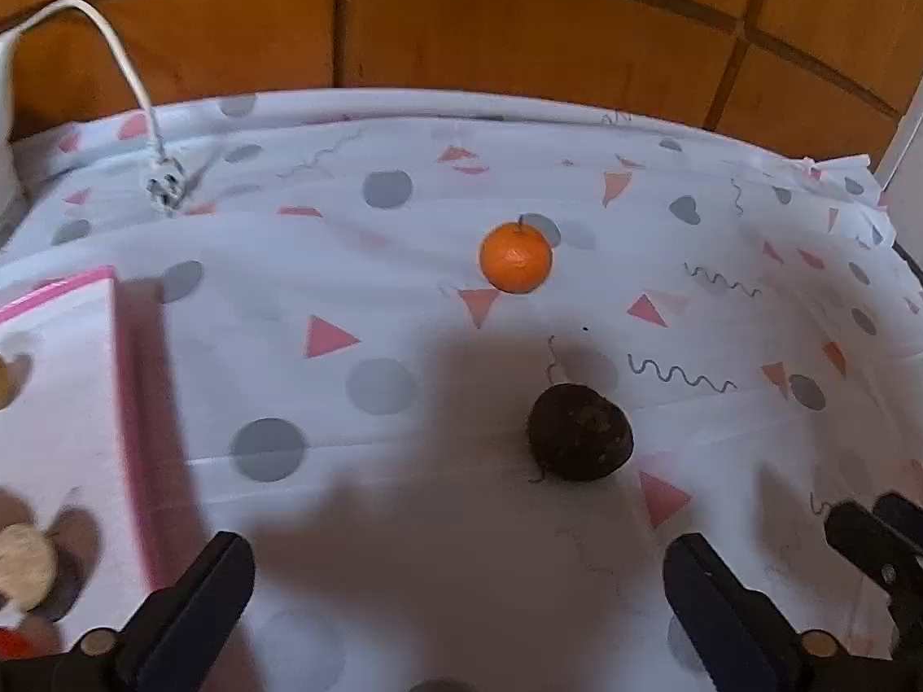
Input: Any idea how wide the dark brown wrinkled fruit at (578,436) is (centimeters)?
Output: That'd be about 4.3 cm.
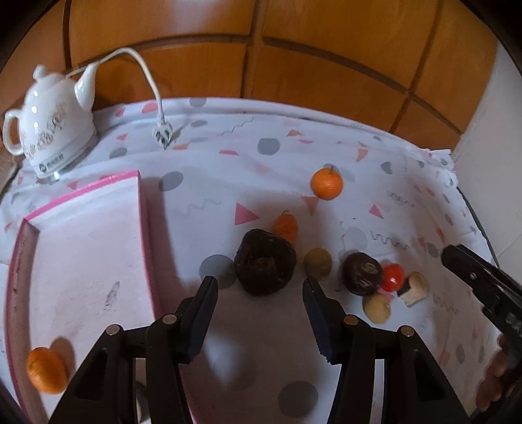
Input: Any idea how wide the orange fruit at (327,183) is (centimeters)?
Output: That'd be about 3.8 cm.
